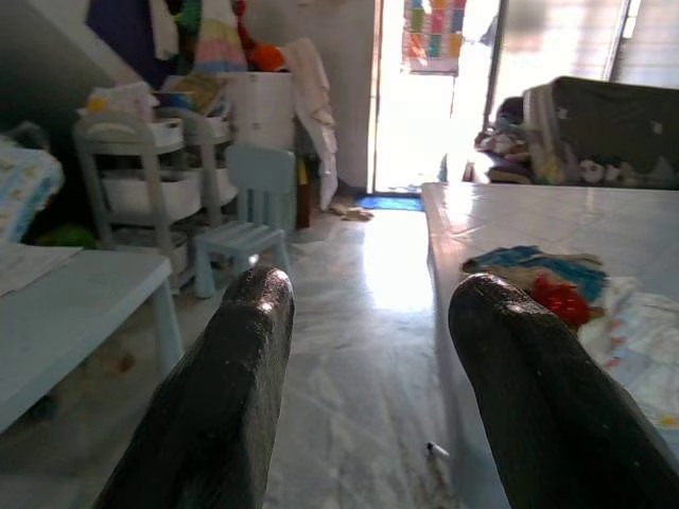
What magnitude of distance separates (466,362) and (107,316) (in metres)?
0.949

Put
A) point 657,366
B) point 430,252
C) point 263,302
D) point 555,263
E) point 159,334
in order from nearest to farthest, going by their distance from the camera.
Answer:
1. point 263,302
2. point 657,366
3. point 555,263
4. point 430,252
5. point 159,334

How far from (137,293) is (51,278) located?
0.218 metres

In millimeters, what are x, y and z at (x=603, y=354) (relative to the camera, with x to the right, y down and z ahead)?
(169, 65, 276)

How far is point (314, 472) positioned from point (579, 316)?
0.913 m

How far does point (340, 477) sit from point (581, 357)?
1088 mm

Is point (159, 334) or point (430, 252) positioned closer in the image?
point (430, 252)

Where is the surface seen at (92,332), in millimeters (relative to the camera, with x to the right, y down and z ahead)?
(-492, 154, 849)

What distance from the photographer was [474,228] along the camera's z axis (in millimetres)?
618

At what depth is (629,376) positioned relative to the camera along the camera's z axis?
0.267 metres

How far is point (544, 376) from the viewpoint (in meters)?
0.066

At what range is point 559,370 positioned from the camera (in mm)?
66

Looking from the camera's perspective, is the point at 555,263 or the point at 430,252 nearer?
the point at 555,263

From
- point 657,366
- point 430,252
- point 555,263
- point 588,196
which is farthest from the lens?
point 588,196

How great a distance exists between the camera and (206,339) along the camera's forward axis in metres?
0.070

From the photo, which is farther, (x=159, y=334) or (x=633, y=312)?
(x=159, y=334)

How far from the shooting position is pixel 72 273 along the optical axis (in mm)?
1032

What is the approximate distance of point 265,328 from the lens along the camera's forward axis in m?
0.075

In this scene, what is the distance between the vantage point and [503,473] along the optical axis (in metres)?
0.078

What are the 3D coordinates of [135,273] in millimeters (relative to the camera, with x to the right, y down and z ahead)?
(-499, 45, 1039)

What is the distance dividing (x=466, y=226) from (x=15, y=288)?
974 mm

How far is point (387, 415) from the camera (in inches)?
47.44
